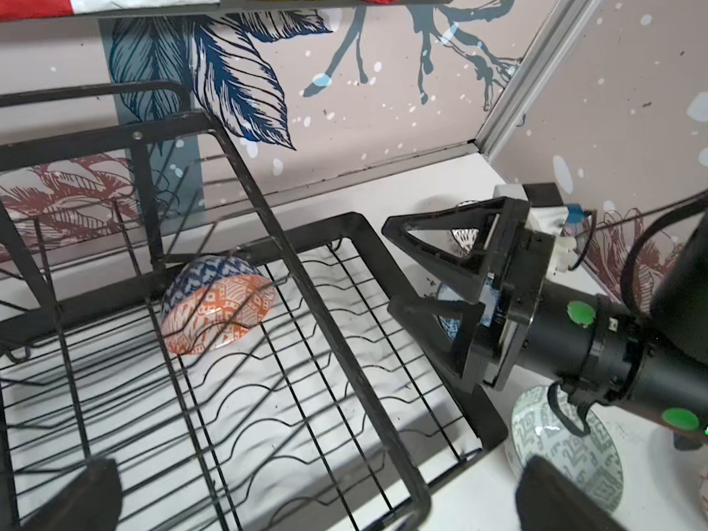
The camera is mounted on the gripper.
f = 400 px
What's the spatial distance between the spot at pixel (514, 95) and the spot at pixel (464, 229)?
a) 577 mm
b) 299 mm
a) 577 mm
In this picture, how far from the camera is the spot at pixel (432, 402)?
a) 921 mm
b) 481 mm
b) 481 mm
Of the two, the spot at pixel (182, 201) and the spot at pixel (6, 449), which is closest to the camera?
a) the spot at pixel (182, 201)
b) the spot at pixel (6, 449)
b) the spot at pixel (6, 449)
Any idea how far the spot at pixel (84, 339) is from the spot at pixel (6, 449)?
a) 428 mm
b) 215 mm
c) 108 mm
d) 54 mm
c) 108 mm
